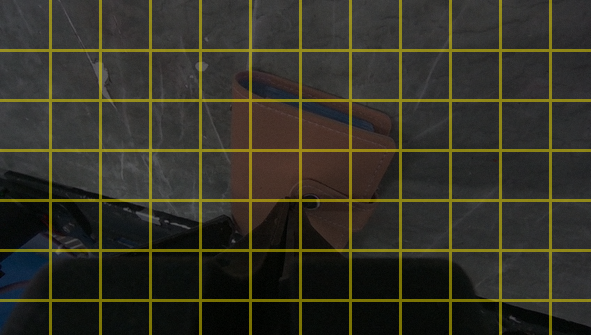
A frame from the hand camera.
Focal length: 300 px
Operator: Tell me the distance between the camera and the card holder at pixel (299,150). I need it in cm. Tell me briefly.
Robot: 13.8 cm or so.
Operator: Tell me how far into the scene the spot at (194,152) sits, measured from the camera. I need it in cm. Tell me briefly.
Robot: It's about 19.8 cm away.
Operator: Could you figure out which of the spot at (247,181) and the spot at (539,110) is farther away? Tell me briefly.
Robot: The spot at (247,181) is further away.
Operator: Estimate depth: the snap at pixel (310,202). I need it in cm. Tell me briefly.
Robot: Somewhere near 15.0 cm.
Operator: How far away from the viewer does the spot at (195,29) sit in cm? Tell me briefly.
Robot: I'd say 14.2 cm.
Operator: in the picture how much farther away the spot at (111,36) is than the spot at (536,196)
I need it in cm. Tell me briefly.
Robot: 3.7 cm behind.
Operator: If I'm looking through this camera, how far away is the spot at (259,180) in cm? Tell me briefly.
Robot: That's 16.1 cm.
